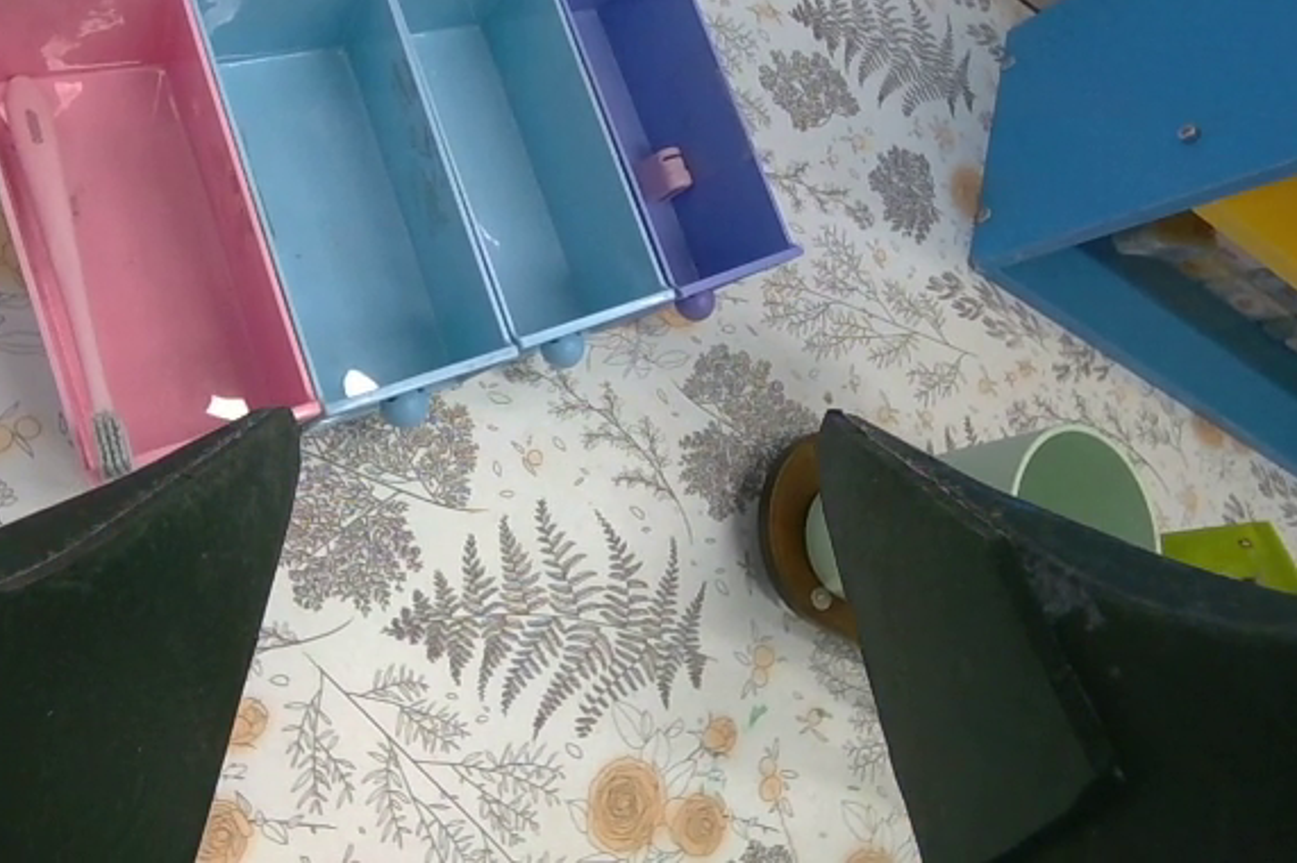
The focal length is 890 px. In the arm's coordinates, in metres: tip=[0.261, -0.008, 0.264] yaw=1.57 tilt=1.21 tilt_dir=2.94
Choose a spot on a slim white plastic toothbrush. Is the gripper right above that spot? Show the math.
Slim white plastic toothbrush: at (30, 123)
Where the gripper would land: (287, 518)
Gap right in the image ≈ -0.111 m
Gap up in the image ≈ 0.138 m
Image right, in the arm's axes = (cos(yaw), sin(yaw)) = (cos(1.57), sin(1.57)) = (0.001, 1.000)
Image up, in the arm's axes = (-sin(yaw), cos(yaw)) = (-1.000, 0.001)
Move = gap right × image right + gap up × image up = -0.111 × (0.001, 1.000) + 0.138 × (-1.000, 0.001) = (-0.138, -0.111) m
Goal = tip + move = (0.261, -0.008) + (-0.138, -0.111) = (0.123, -0.119) m
Length of the move = √((-0.138)² + (-0.111)²) = 0.177 m
Lined up (within 0.02 m)? 0.177 ≥ 0.02, so no
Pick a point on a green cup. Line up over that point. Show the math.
Green cup: at (1070, 471)
Where the gripper would land: (287, 518)
Gap right in the image ≈ 0.289 m
Gap up in the image ≈ 0.021 m
Image right, in the arm's axes = (cos(yaw), sin(yaw)) = (cos(1.57), sin(1.57)) = (0.001, 1.000)
Image up, in the arm's axes = (-sin(yaw), cos(yaw)) = (-1.000, 0.001)
Move = gap right × image right + gap up × image up = 0.289 × (0.001, 1.000) + 0.021 × (-1.000, 0.001) = (-0.021, 0.289) m
Goal = tip + move = (0.261, -0.008) + (-0.021, 0.289) = (0.240, 0.281) m
Length of the move = √((-0.021)² + 0.289²) = 0.290 m
Lined up before the move (within 0.02 m)? 0.290 ≥ 0.02, so no
